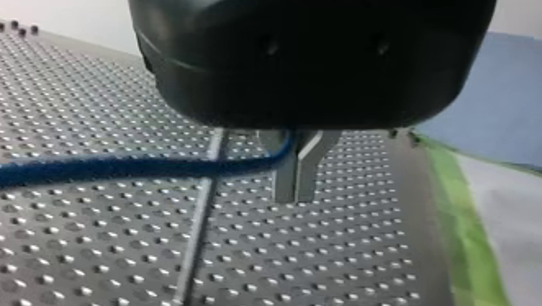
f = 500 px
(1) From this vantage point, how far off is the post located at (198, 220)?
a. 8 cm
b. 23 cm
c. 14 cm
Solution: b
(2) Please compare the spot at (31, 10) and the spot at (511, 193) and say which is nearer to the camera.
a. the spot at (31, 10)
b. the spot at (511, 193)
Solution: b
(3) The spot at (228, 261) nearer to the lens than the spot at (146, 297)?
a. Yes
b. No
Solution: b
